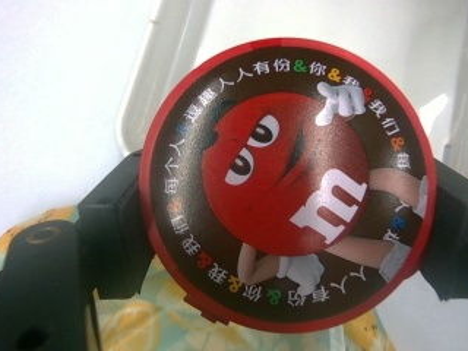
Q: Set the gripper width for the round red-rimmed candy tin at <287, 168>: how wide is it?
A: Best guess: 7.3 centimeters.
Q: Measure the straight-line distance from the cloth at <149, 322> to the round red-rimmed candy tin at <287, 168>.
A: Looks like 15.0 centimeters.
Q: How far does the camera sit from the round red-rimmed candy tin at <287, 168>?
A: Somewhere near 7.9 centimeters.
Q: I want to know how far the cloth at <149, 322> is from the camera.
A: The cloth at <149, 322> sits about 18.1 centimeters away.
